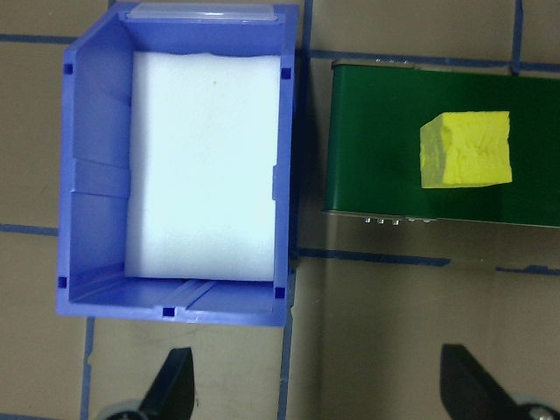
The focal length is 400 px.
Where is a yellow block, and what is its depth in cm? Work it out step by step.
Position in the image: (464, 144)
Edges: (421, 151), (509, 147)
Apparent span = √((509 - 421)² + (151 - 147)²) = 88 px
Real span ≈ 7.8 cm
Depth = focal length · real span / apparent span = 400 · 7.8 / 88 = 35.5 cm
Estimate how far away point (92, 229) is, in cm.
38.8
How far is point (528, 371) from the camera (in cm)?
46.6
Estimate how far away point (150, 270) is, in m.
0.451
